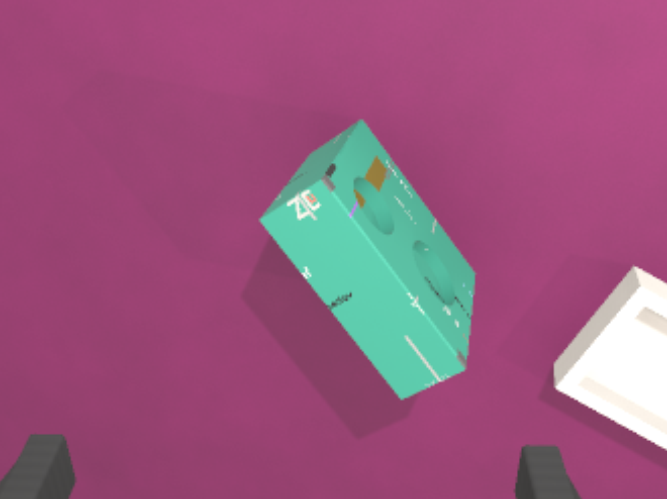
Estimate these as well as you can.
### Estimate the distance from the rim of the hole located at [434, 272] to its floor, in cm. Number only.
0.4

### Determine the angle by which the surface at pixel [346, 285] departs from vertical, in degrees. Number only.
90

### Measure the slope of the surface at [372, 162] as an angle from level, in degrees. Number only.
90

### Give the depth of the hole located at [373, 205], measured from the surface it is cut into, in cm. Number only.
0.5

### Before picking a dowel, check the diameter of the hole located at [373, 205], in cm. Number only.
1.8

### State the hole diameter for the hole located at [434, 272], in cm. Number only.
2.0

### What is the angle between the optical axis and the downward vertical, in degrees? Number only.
30

